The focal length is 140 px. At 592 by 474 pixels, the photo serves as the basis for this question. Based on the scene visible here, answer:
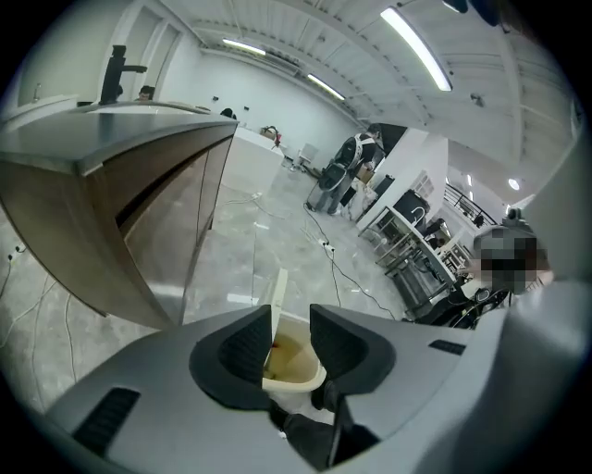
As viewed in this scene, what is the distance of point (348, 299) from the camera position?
1.163 m

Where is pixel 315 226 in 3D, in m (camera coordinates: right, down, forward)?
(0.340, -0.184, 1.855)

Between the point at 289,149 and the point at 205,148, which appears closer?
the point at 205,148

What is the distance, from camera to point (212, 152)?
0.358 m

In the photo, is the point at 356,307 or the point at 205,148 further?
the point at 356,307

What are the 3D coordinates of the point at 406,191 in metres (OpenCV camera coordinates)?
(2.183, -0.921, 2.116)

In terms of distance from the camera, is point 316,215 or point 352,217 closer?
point 316,215

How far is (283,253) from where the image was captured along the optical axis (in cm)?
118.7

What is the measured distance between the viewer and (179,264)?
33.0 cm

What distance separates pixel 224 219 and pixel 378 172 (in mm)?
3570

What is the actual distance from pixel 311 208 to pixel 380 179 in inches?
84.71

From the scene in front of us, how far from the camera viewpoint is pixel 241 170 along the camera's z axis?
4.796 feet

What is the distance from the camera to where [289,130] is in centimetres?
371.0

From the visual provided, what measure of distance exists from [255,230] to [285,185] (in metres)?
1.525

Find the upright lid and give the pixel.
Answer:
(278,294)

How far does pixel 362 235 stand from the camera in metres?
2.584

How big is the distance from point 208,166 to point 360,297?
5.060 ft

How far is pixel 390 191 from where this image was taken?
2.329m
